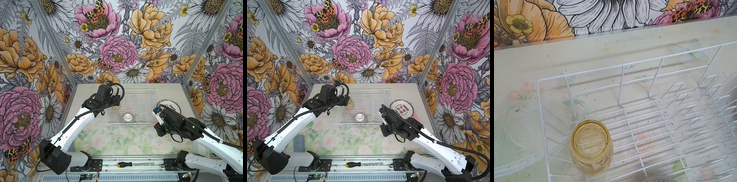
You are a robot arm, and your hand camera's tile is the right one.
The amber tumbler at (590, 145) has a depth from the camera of 25.6 centimetres.
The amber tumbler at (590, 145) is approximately 6.2 centimetres in width.
